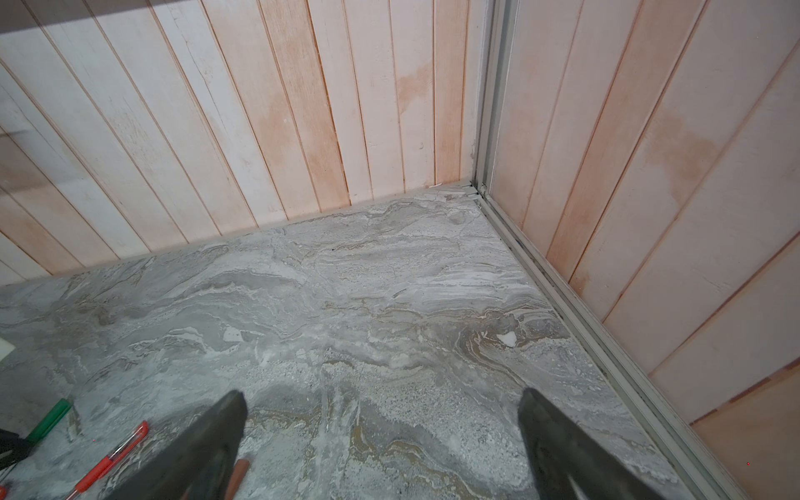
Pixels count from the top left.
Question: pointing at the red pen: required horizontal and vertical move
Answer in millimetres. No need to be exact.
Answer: Just 290 millimeters to the left and 234 millimeters down.

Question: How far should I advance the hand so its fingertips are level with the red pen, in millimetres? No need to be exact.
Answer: Something like 106 millimeters.

